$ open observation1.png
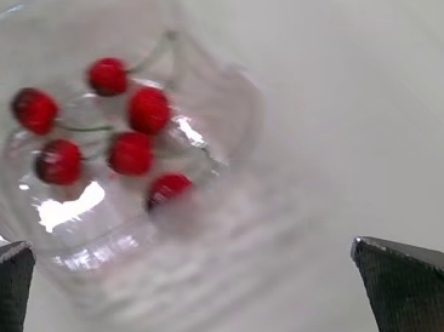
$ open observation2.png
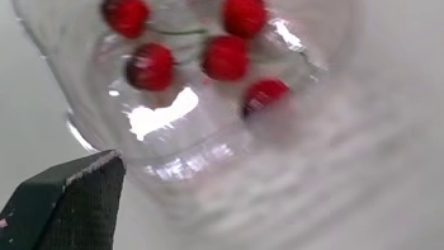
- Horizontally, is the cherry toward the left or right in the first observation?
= left
